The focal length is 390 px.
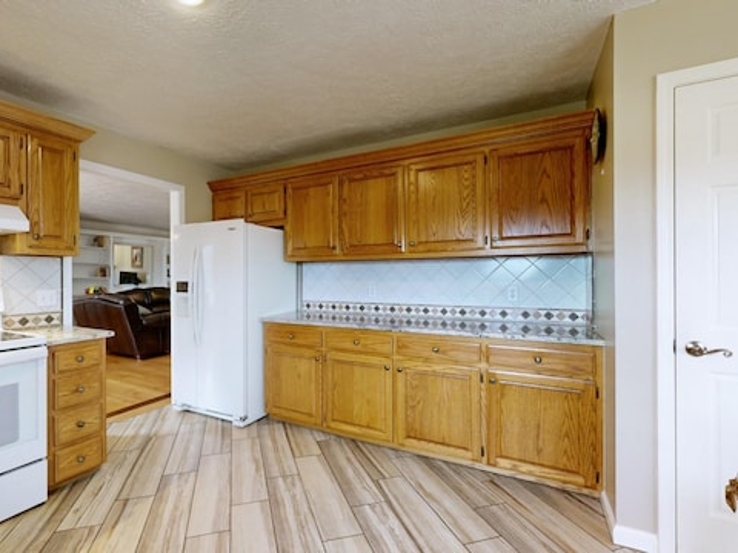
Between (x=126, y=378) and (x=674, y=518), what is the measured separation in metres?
4.79

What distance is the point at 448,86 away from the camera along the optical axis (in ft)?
8.07

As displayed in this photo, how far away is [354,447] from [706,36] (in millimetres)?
2797

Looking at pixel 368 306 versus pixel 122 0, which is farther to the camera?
pixel 368 306

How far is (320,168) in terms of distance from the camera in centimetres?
313

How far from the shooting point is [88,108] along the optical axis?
2432mm

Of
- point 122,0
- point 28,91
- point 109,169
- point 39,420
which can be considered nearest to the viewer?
point 122,0

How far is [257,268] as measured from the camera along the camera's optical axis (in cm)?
309

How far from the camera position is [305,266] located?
365 centimetres

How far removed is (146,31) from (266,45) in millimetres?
554

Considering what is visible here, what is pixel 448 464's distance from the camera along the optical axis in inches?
99.2

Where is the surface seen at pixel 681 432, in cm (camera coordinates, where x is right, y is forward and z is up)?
(128, 175, -65)

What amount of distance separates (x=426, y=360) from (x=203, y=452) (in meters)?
1.64

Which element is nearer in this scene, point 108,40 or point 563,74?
point 108,40

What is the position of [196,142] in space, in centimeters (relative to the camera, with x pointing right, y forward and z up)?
(-148, 313, 114)

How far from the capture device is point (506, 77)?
7.84 feet

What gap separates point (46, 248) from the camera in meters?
2.11

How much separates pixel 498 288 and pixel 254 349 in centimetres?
195

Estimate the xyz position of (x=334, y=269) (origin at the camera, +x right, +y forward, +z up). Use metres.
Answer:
(-0.34, 3.52, 0.06)

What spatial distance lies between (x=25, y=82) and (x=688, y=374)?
3.68m

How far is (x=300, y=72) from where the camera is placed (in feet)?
7.12

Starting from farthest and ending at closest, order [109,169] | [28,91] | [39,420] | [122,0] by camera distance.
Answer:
[109,169]
[28,91]
[39,420]
[122,0]

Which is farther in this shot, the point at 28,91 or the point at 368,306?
the point at 368,306
